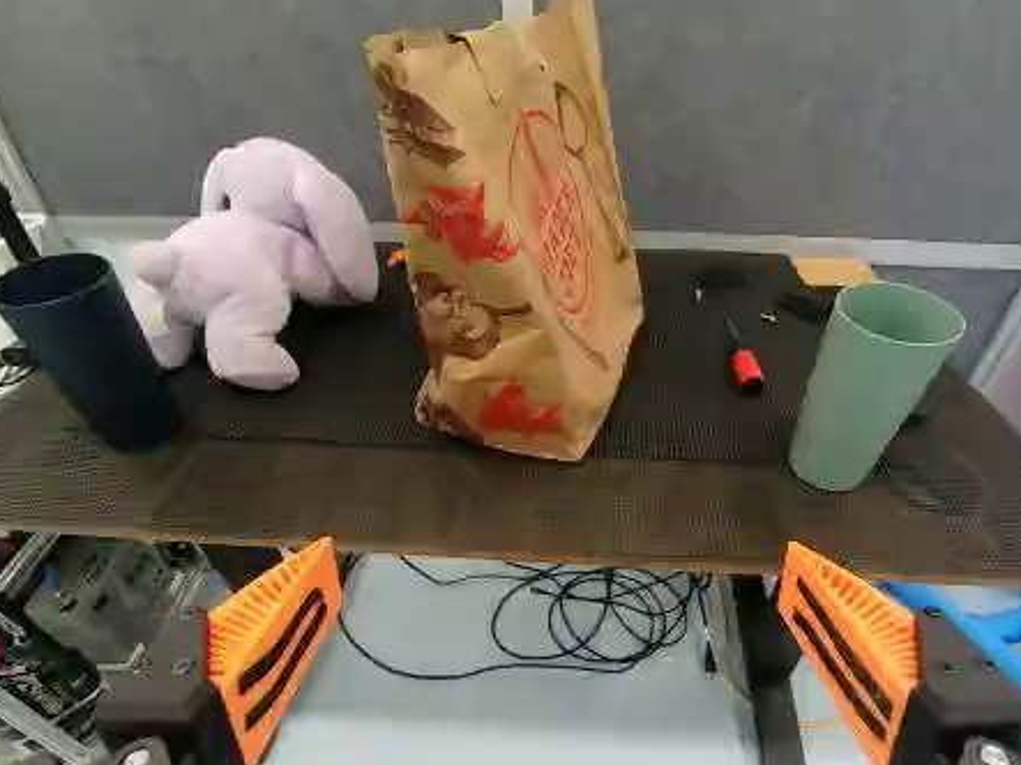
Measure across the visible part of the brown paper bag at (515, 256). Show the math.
Actual size ~ 34.0 cm
Endpoints: (485, 27), (542, 459)
Size in the image = sqrt((542 - 485)**2 + (459 - 27)**2) = 436 px
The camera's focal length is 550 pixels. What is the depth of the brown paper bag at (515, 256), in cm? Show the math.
Distance from the camera = focal length * actual size / size in the image = 550 * 34.0 / 436 = 42.9 cm
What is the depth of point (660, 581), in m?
1.192
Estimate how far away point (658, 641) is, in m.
1.084
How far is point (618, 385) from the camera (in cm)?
62.2
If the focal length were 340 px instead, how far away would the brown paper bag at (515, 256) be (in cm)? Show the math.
Distance from the camera = focal length * actual size / size in the image = 340 * 34.0 / 436 = 26.5 cm
